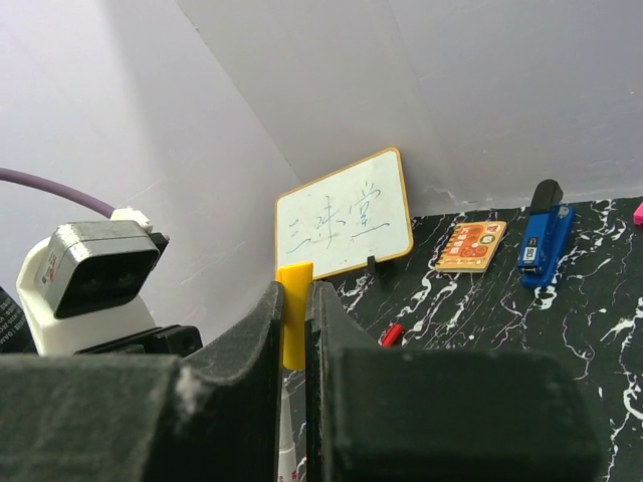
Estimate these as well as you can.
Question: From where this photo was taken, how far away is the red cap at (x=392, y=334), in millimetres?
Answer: 532 mm.

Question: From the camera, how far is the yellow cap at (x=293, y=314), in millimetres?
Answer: 144 mm.

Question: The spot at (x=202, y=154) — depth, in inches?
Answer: 32 in.

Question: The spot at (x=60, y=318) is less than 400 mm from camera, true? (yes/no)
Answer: Yes.

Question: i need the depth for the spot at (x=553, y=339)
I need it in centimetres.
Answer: 41 cm.

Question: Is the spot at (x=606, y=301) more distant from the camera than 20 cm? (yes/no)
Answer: Yes.

